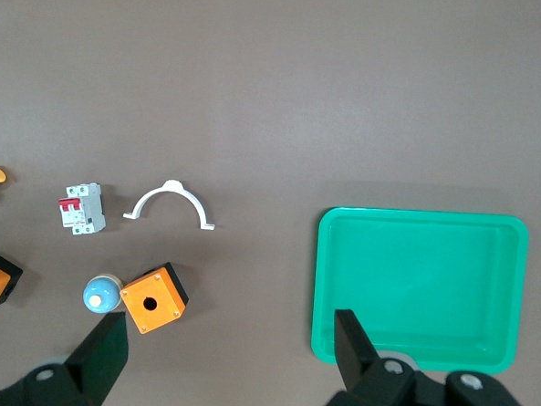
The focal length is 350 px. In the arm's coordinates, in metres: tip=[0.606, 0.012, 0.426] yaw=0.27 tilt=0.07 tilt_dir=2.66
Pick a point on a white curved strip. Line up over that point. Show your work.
White curved strip: pixel (171, 186)
Where the gripper would land: (258, 207)
Error right in the image ≈ -0.141 m
Error up in the image ≈ 0.037 m
Image right, in the arm's axes = (cos(yaw), sin(yaw)) = (cos(0.27), sin(0.27)) = (0.964, 0.267)
Image up, in the arm's axes = (-sin(yaw), cos(yaw)) = (-0.267, 0.964)
Move = error right × image right + error up × image up = -0.141 × (0.964, 0.267) + 0.037 × (-0.267, 0.964) = (-0.146, -0.002) m
New position = tip + move = (0.606, 0.012) + (-0.146, -0.002) = (0.460, 0.010) m
Distance to move = √((-0.146)² + (-0.002)²) = 0.146 m
Already lined up (within 0.02 m)? 0.146 ≥ 0.02, so no
